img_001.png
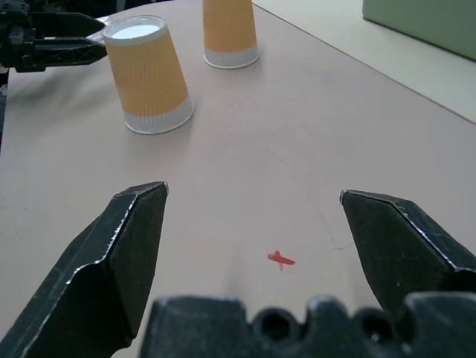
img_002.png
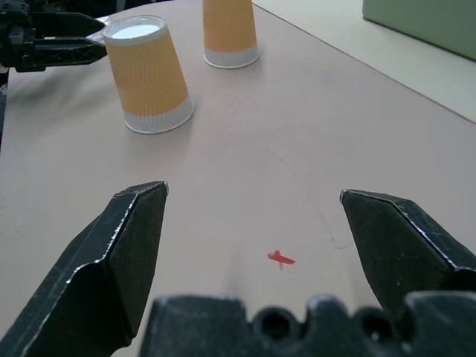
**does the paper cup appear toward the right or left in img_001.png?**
left

